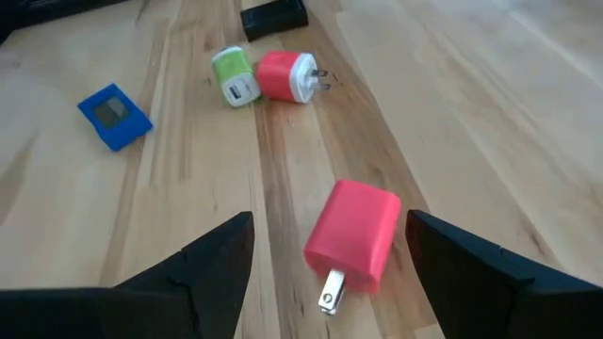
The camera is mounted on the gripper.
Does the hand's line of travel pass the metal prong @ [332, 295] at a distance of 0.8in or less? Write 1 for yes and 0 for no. 0
